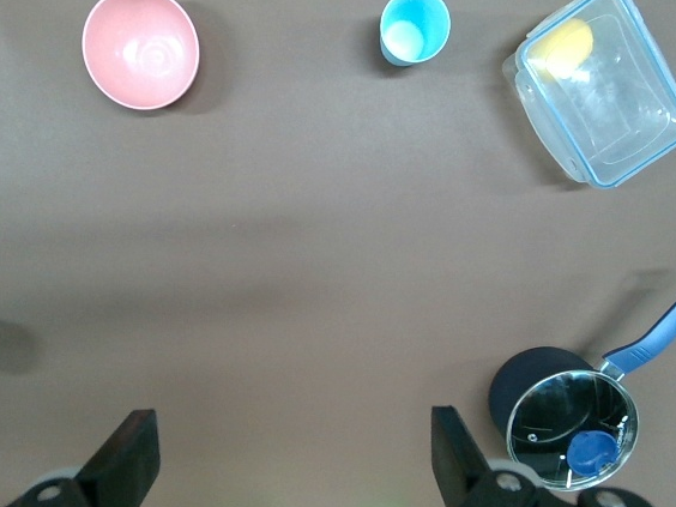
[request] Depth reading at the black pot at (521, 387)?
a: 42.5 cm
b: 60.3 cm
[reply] b
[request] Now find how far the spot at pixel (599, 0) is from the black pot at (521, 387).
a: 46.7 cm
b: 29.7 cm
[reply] a
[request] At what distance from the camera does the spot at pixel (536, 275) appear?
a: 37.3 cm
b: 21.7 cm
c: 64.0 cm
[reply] c
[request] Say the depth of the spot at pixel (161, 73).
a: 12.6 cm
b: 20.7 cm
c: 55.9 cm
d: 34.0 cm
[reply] c
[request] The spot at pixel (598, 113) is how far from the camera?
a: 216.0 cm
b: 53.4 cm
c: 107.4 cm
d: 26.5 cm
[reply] b
